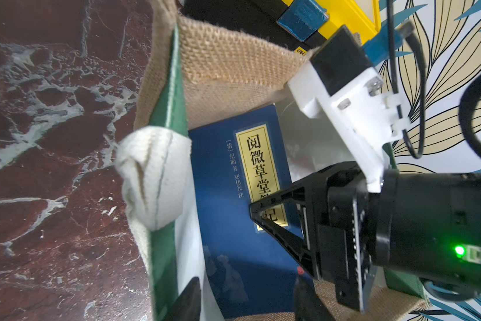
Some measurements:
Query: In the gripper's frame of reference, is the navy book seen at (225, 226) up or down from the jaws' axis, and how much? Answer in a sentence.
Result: In gripper coordinates, the vertical correction needed to align with the navy book seen at (225, 226) is 4.0 cm down.
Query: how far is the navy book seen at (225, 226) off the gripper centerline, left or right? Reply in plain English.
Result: 2.0 cm left to line up with the navy book seen at (225, 226).
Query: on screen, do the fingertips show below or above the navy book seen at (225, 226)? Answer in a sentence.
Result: In the frame, the fingertips are below the navy book seen at (225, 226).
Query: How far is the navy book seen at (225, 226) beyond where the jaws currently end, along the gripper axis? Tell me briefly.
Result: Something like 8.4 cm.
